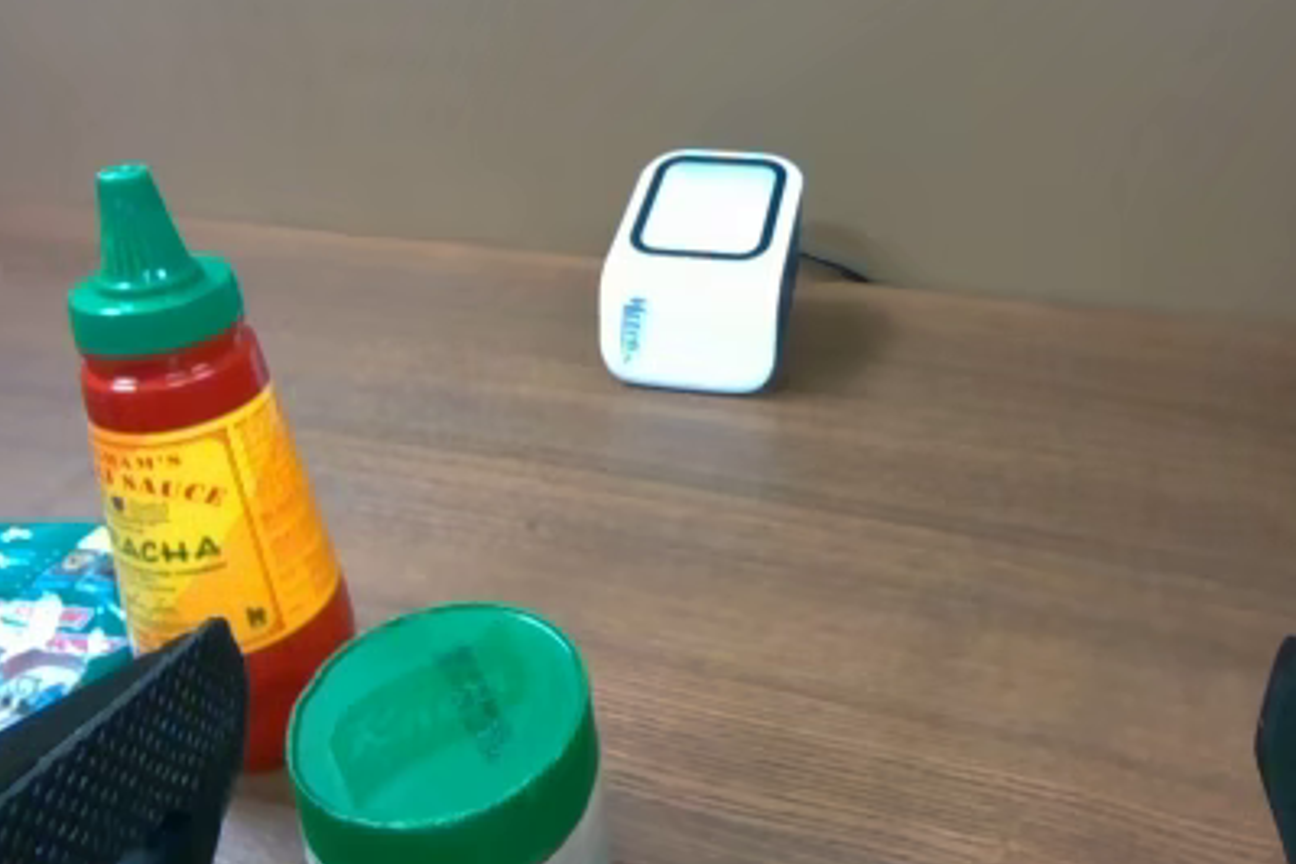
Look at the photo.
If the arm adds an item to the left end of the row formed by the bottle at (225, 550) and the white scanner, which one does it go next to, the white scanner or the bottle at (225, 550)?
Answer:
the bottle
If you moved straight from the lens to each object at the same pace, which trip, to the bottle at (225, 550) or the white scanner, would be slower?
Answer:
the white scanner
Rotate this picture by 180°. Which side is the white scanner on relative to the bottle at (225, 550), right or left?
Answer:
left
